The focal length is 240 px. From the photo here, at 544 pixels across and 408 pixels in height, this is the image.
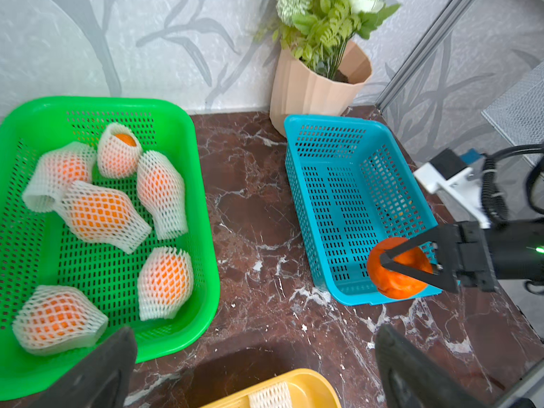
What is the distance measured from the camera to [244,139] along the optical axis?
0.575 meters

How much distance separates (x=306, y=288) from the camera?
44.9 centimetres

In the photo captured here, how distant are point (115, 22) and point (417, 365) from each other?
1.845 ft

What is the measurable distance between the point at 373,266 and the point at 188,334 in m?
0.249

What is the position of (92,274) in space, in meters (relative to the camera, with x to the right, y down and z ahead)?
(-0.272, 0.100, 0.342)

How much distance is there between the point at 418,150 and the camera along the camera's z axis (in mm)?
803

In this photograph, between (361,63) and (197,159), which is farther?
(361,63)

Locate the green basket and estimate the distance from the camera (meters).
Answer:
[79, 105], 0.361 meters

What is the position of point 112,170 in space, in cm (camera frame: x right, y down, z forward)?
(-27.1, -5.2, 38.4)

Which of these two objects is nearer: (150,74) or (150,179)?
(150,179)

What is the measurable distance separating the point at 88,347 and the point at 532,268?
493 mm

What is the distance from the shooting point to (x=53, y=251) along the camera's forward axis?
1.099 feet

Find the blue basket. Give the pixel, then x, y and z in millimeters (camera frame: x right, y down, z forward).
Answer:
[332,120], at (127, -169, 526)

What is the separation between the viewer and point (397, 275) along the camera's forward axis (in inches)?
12.49

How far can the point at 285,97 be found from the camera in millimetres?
528

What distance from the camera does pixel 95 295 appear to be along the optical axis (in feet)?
1.087

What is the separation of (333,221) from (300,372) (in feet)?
0.955

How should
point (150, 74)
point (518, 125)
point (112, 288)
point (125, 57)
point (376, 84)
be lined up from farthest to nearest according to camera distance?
1. point (376, 84)
2. point (518, 125)
3. point (150, 74)
4. point (125, 57)
5. point (112, 288)

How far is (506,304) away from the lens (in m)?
0.585
